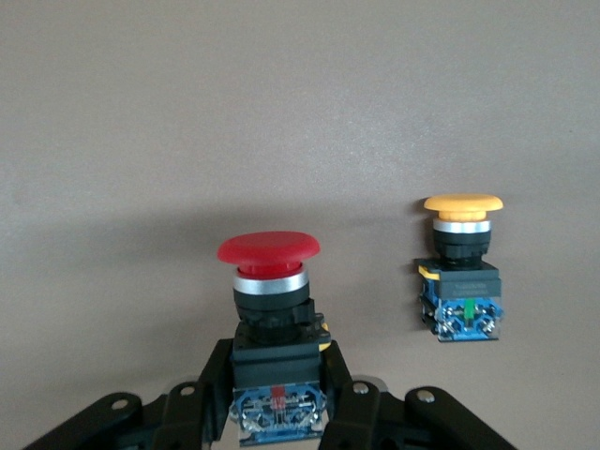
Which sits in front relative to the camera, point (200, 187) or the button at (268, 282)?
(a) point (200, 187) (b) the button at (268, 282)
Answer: b
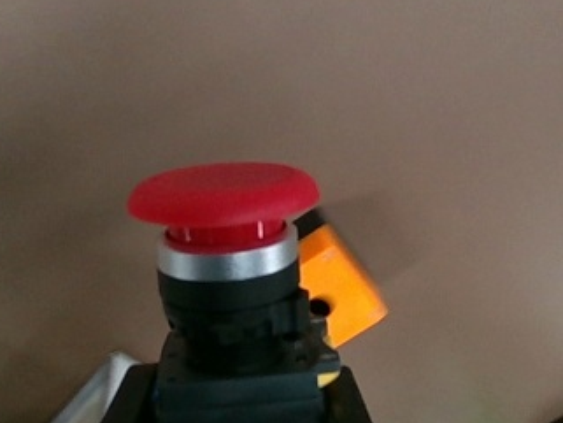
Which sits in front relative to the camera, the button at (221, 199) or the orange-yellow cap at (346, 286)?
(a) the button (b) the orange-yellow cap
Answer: a
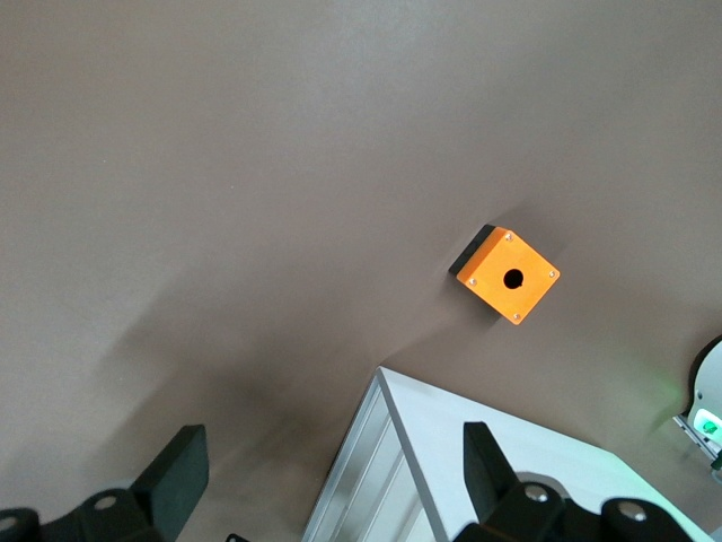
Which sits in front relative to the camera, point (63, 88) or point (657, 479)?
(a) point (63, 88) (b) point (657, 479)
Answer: a
